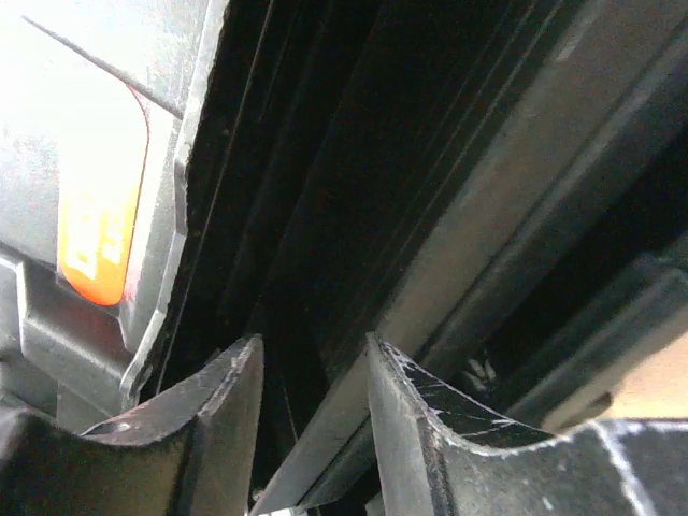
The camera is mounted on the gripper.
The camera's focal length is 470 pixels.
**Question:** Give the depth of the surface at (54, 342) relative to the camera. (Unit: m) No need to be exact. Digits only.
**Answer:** 0.15

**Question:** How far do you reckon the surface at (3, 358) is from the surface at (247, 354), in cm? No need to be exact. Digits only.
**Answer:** 15

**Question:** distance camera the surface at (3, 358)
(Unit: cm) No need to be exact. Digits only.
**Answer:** 19

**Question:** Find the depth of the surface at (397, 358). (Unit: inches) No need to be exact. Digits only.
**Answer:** 5

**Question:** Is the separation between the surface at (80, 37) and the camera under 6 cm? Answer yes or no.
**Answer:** No

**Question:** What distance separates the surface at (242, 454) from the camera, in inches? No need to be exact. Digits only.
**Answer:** 4

